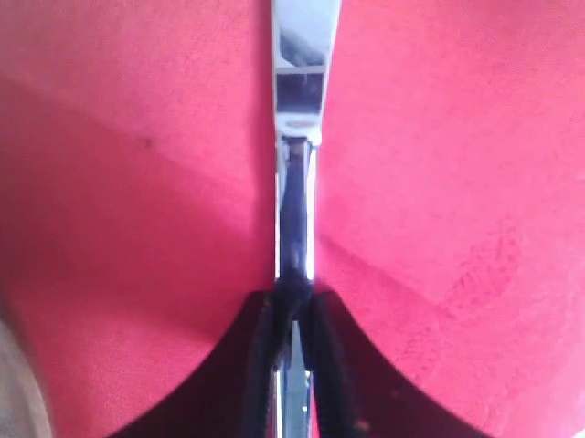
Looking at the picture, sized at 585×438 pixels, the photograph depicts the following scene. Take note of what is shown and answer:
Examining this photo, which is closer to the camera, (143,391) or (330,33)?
(330,33)

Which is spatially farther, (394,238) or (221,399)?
(394,238)

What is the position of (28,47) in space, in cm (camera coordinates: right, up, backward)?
(-5.8, 3.4, -10.0)

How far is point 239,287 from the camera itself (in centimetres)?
11.5

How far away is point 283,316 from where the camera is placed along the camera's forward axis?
0.111m

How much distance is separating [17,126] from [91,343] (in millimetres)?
58

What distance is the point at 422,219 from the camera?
4.29 inches

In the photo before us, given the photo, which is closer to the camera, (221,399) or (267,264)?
(221,399)

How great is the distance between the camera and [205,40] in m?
0.099

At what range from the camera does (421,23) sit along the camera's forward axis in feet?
0.318

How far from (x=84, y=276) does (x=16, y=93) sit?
4.6cm

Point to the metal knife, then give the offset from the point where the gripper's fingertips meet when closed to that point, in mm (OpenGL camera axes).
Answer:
[299,82], offset (0, 60, 21)

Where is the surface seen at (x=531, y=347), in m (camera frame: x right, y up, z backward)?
(0.062, -0.038, -0.118)

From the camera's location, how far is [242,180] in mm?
107

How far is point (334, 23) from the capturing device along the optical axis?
96 mm

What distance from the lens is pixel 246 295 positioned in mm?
115

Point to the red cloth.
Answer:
(138,137)

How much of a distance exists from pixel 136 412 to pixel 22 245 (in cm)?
5.4

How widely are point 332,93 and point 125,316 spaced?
0.077 m
